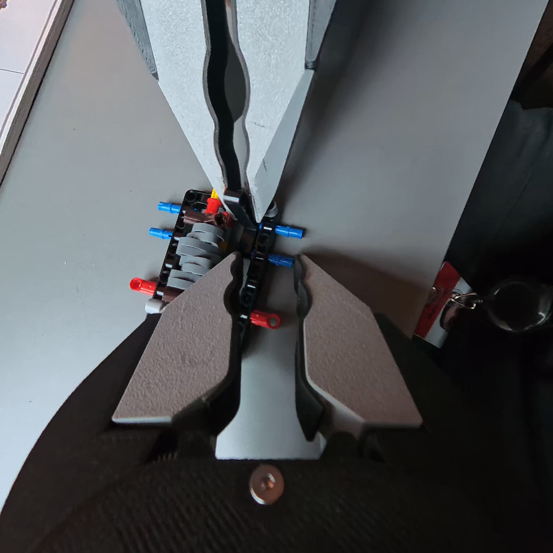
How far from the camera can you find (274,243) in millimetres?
159

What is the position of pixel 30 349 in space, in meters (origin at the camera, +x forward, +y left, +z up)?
(0.172, 0.152, -0.045)

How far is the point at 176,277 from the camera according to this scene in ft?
0.43

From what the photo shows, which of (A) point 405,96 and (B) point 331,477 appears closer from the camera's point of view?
(B) point 331,477

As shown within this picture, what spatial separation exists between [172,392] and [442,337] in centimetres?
23.6

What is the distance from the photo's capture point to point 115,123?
188 millimetres

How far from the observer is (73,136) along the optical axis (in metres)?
0.19

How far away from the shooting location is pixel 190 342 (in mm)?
82

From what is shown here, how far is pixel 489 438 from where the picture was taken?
0.199 feet

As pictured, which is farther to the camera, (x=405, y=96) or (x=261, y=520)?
(x=405, y=96)

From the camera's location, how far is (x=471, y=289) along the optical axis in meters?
0.25

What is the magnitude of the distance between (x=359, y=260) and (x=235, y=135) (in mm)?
106

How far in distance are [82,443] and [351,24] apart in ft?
0.75

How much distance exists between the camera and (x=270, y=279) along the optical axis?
157mm

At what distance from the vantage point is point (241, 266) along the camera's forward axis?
13.0cm

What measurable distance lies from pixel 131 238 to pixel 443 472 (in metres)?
0.18

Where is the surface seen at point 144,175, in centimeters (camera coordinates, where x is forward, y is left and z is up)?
(17.9, 8.3, 6.3)

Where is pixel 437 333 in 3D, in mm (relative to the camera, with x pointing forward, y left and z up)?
(245, -135, -48)

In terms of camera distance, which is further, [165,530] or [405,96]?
[405,96]

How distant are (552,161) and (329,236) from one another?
0.23 meters

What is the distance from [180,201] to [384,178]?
11.6cm
